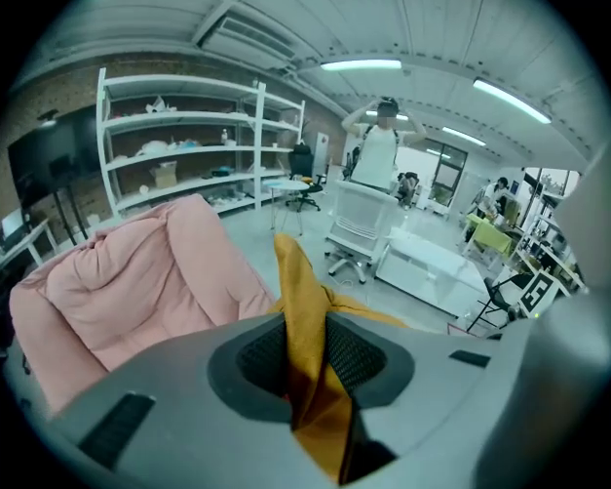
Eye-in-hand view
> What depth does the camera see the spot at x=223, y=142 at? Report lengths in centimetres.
160.2 centimetres, roughly.
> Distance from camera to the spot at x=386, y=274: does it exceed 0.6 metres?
yes
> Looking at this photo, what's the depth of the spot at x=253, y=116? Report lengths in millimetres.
Somewhere near 2084 millimetres.
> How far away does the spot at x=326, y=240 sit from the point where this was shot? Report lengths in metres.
I'd say 1.255 metres.
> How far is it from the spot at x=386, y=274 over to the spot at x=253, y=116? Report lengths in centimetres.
Estimated: 322.7 centimetres.
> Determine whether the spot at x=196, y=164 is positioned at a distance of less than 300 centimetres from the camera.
yes
